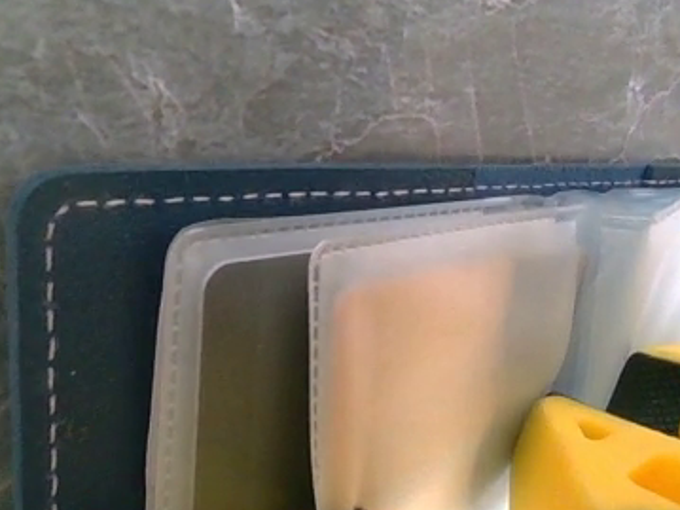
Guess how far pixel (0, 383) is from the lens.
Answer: 7.4 cm
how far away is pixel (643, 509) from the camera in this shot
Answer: 8.5 cm
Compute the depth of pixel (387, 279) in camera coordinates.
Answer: 9.5 cm
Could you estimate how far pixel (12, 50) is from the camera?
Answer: 6.6 cm
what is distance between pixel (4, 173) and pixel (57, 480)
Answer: 3.2 cm
